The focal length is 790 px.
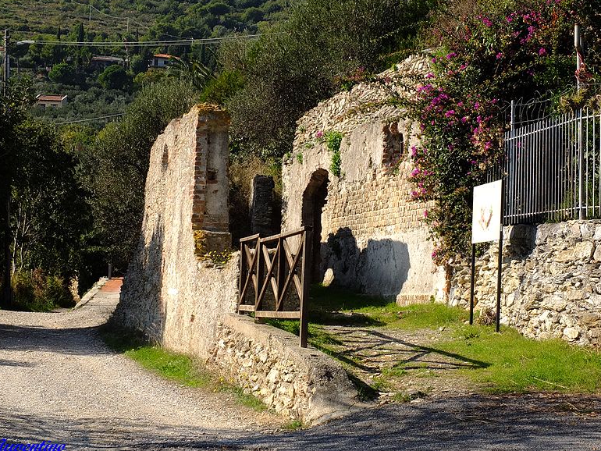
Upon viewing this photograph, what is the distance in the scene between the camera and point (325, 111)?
18.2 meters

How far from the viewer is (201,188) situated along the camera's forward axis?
12929 mm

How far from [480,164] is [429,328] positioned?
7.96ft

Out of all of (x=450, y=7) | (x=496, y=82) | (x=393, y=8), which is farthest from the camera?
(x=393, y=8)

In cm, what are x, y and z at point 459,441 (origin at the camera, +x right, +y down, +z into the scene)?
(116, 157, 573)

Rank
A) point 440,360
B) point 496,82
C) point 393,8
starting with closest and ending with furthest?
point 440,360
point 496,82
point 393,8

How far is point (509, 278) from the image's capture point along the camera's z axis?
404 inches

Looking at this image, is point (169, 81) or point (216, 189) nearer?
point (216, 189)

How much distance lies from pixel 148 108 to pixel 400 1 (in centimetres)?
1069

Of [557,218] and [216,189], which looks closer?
[557,218]

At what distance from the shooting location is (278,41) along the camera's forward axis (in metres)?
29.5

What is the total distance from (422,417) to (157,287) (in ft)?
31.8

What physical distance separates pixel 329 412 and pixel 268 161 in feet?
65.9

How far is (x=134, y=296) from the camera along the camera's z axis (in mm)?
17310

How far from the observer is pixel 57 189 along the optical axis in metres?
25.4

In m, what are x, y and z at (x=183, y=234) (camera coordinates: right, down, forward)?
(-2.00, 0.15, 13.42)

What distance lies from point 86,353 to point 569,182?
8920 millimetres

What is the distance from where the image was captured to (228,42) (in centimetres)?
3805

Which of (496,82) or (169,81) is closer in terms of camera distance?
(496,82)

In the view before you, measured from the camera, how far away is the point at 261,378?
28.6 ft

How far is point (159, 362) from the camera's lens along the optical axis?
1236 cm

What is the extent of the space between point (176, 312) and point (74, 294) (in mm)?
17709

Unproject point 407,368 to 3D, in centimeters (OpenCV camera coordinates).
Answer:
(112, 149, 820)
